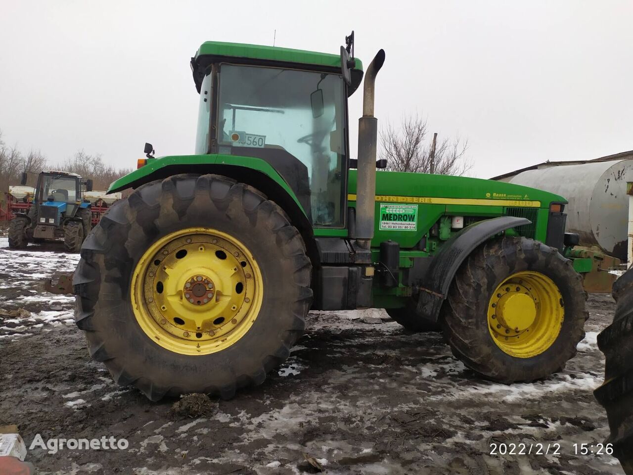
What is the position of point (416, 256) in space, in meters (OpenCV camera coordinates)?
(0.90, 0.17, 3.71)

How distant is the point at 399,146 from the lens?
18.8 metres

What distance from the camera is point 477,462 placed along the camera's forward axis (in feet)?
7.06

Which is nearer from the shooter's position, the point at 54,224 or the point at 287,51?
the point at 287,51

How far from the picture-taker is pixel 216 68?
3123 mm

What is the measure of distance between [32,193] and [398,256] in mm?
19102

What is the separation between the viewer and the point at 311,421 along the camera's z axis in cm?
250

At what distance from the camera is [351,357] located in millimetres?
3721

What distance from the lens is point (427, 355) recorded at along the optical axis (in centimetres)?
388

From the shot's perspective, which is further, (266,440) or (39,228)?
(39,228)

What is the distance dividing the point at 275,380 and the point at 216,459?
3.40ft

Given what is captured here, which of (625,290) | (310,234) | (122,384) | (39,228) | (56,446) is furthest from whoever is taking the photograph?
(39,228)

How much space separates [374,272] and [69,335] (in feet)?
10.2

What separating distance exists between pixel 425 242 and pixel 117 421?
2.84 metres

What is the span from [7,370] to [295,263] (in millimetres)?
2383

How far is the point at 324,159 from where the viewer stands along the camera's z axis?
332cm

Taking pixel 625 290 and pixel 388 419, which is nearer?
pixel 625 290

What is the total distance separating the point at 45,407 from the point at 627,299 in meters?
3.09

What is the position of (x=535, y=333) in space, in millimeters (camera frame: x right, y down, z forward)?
(1852, 814, 3475)

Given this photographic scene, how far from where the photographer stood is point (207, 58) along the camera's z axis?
3.11 m

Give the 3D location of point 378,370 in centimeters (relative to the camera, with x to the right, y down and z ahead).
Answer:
(51, 110, 341)

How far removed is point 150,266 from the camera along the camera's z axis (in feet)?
8.88

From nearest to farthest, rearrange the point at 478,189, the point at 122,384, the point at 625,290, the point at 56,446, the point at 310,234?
the point at 625,290
the point at 56,446
the point at 122,384
the point at 310,234
the point at 478,189
